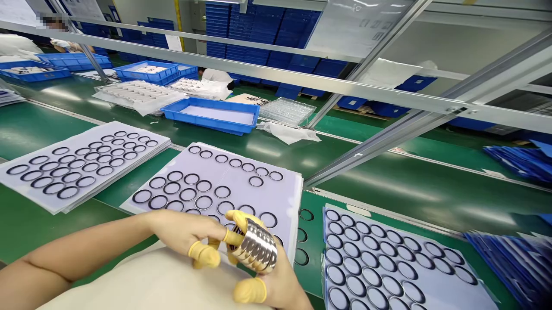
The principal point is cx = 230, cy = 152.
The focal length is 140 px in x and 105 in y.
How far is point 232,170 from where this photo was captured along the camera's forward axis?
54.0cm

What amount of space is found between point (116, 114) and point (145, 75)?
505 millimetres

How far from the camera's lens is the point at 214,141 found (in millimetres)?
1076

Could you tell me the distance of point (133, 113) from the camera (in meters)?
1.019

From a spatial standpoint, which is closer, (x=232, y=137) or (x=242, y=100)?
(x=232, y=137)

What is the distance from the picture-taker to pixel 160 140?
72.5 centimetres

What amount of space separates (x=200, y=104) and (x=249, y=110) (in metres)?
0.386

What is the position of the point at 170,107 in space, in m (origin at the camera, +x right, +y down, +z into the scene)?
(-0.379, -0.377, 0.858)

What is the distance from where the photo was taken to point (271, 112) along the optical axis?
108.0 cm

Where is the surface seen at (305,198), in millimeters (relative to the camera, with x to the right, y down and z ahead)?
(338, 280, 613)

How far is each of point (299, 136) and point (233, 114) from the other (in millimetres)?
494

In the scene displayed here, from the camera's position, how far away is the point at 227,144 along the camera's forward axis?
3.513 ft

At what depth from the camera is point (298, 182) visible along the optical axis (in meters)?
0.540

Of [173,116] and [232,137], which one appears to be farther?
[232,137]

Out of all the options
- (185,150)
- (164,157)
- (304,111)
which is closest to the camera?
(185,150)

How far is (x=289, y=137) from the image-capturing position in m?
0.906

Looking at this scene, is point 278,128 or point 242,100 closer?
point 278,128

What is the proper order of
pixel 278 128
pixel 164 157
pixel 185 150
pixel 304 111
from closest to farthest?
pixel 185 150
pixel 164 157
pixel 278 128
pixel 304 111

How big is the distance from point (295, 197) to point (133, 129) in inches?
36.34

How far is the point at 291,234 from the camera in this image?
39.9 cm

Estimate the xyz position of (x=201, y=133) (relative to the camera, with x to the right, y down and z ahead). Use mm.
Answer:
(-215, -185, 1012)

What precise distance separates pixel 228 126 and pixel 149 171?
528 mm

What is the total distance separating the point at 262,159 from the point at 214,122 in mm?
741
